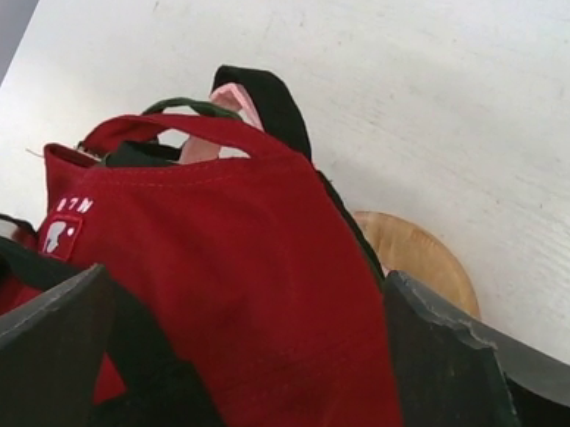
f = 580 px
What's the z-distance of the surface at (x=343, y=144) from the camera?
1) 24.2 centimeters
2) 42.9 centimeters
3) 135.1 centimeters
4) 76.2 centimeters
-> 2) 42.9 centimeters
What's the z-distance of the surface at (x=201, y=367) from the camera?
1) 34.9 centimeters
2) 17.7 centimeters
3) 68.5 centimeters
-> 2) 17.7 centimeters
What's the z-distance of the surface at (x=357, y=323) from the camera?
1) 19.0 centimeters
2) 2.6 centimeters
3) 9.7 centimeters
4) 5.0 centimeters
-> 1) 19.0 centimeters
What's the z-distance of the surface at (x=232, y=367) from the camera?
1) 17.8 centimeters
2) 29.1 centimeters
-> 1) 17.8 centimeters
